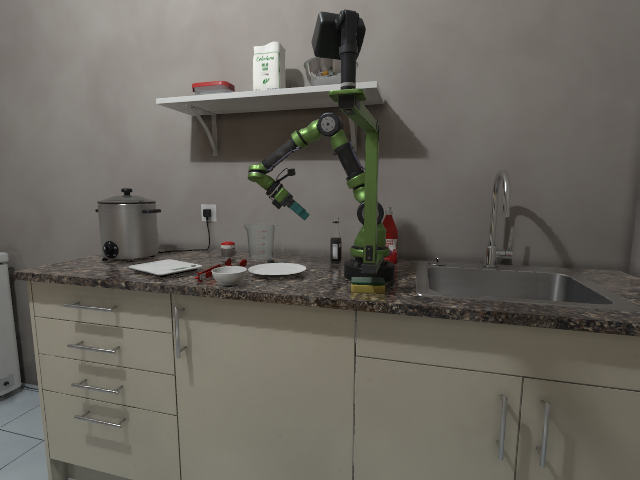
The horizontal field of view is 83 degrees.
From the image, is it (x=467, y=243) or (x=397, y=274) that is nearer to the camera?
(x=397, y=274)

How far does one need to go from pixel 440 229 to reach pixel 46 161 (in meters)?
2.095

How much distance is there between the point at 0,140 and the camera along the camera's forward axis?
204.0cm

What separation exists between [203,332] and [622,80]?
1653mm

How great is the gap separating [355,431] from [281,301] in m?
0.440

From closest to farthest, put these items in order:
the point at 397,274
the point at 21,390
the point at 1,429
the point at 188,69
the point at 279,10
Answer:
the point at 397,274 < the point at 279,10 < the point at 188,69 < the point at 1,429 < the point at 21,390

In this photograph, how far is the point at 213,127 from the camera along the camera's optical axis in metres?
1.669

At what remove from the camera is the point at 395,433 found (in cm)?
101.0

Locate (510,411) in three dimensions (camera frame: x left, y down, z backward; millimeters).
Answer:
(-489, 440, -919)

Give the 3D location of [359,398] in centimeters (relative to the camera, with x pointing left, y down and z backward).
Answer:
(-11.3, 45.4, -102.6)

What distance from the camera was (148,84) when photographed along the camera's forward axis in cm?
173.8

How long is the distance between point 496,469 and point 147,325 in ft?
3.673

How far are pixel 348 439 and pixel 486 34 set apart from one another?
1.477 meters

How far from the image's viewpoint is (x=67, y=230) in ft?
6.537

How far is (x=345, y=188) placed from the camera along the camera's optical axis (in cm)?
154.5

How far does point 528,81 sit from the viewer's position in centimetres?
131.3

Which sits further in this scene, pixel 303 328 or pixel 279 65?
pixel 279 65

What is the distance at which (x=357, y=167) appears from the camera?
1149mm

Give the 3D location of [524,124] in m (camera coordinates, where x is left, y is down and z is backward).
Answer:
(-0.762, -0.430, -1.335)

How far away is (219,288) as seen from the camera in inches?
41.69

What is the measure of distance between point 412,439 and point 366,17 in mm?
1513

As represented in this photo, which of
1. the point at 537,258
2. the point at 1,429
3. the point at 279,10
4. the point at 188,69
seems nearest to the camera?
the point at 537,258
